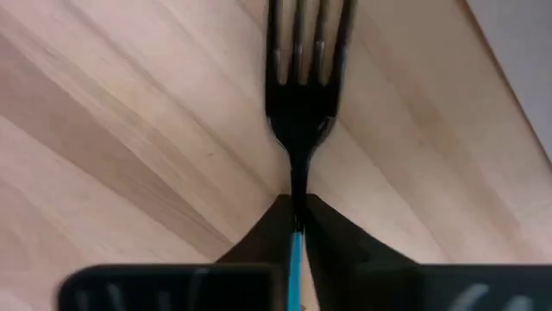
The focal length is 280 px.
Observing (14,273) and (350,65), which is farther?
(14,273)

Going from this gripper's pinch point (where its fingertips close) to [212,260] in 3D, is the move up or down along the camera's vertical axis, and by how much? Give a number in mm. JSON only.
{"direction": "down", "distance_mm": 24}

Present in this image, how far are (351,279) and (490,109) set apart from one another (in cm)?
8.1

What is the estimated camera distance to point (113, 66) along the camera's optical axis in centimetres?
9.1

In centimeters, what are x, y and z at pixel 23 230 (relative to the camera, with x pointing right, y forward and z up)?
(-9.9, 10.9, -2.9)

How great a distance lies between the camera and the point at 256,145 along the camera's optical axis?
10.0cm

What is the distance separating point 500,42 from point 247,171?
0.092 m

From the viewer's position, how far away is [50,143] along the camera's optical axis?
0.323ft

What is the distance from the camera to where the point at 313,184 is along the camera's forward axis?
0.343 ft

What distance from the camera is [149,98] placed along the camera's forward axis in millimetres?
94

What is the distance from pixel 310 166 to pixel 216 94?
0.137 feet

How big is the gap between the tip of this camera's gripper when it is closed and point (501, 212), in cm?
8.0

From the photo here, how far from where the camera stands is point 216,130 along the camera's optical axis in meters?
0.098

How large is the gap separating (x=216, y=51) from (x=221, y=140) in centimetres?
2.9

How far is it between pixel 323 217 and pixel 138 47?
3.11 inches

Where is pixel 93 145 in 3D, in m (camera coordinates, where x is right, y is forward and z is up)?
(-0.064, 0.099, 0.004)

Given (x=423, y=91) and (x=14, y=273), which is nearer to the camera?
(x=423, y=91)

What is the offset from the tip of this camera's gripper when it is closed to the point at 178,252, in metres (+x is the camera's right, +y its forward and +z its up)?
(-0.049, 0.004, -0.020)

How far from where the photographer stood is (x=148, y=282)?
1.31 inches

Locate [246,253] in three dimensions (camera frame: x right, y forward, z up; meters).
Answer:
(-0.006, 0.062, -0.021)

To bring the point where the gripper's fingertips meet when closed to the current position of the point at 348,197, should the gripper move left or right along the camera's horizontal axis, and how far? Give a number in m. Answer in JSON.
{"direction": "right", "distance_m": 0.018}

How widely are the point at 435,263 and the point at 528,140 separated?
5.9 centimetres

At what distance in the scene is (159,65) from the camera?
0.297ft

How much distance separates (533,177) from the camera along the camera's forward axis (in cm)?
10.5

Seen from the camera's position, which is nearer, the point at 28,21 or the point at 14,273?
the point at 28,21
